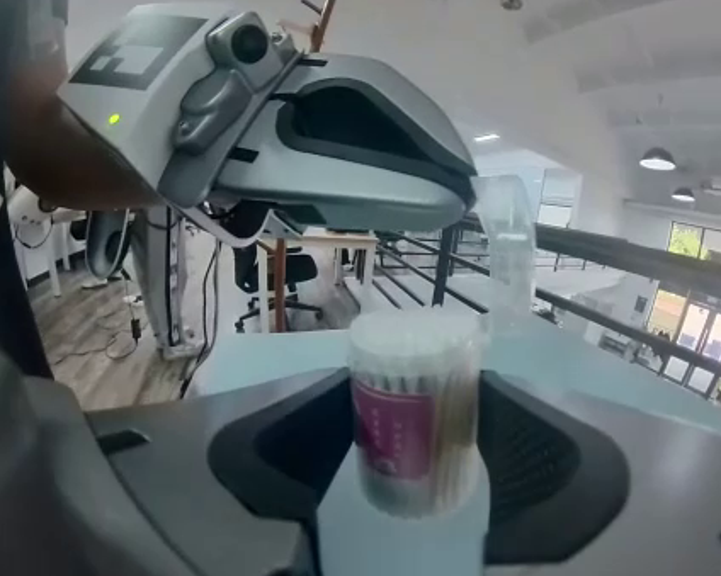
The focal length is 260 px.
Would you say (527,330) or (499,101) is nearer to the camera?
(527,330)

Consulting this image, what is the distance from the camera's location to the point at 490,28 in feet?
6.845

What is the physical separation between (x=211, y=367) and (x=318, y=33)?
978 millimetres

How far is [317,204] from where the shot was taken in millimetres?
93

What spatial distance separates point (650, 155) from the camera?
1.784 m

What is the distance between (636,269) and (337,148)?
2.657 feet

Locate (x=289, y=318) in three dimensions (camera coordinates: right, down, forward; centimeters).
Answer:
(-62.7, 27.5, 234.2)

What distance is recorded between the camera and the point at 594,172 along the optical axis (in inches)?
142.34

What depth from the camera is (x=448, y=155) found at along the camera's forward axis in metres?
0.088

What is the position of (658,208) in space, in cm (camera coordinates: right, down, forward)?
(695.8, -164.4, 333.5)

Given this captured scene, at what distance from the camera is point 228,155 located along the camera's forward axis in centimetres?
9.6

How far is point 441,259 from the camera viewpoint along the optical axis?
1.354m

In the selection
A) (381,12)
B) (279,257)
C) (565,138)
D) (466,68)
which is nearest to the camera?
(279,257)

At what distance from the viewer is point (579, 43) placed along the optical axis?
175.2cm

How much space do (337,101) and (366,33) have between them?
11.100 ft

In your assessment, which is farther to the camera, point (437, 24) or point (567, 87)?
point (567, 87)

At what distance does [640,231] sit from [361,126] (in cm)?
781.2
